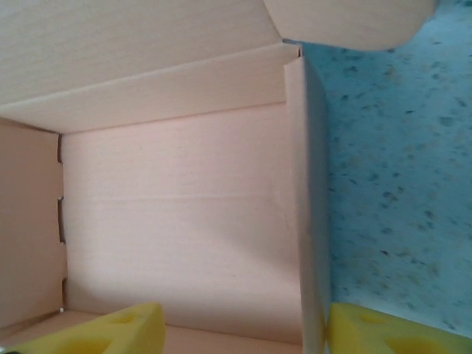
> Estimate the sideways and vertical offset of the box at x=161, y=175 from the gripper's line of sight. In cm, please.
4.0 left, then 1.4 up
> Looking at this photo, what's the depth of the box (cm)? Leave out the unit.
15.5
